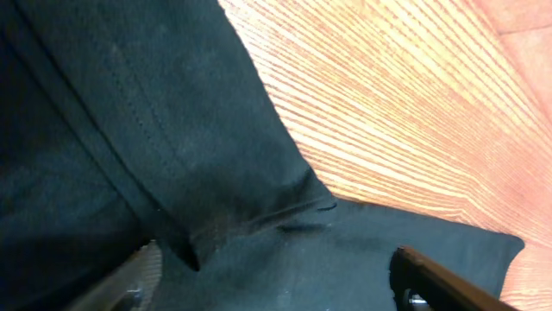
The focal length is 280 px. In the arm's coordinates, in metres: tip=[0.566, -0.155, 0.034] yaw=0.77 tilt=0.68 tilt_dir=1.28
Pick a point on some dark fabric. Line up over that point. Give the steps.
Dark fabric: pixel (150, 152)
Where the gripper would land: (226, 221)
Error right in the picture ≈ -0.030 m
Error up in the picture ≈ 0.033 m
Picture right, in the arm's axes = (cos(yaw), sin(yaw)) = (cos(0.77), sin(0.77)) = (0.718, 0.696)
Picture up, in the arm's axes = (-sin(yaw), cos(yaw)) = (-0.696, 0.718)
Move = error right × picture right + error up × picture up = -0.030 × (0.718, 0.696) + 0.033 × (-0.696, 0.718) = (-0.045, 0.003) m
New position = tip + move = (0.566, -0.155) + (-0.045, 0.003) = (0.521, -0.152) m
Length of the move = √((-0.045)² + 0.003²) = 0.045 m
Lined up before the move (within 0.02 m)? 0.045 ≥ 0.02, so no
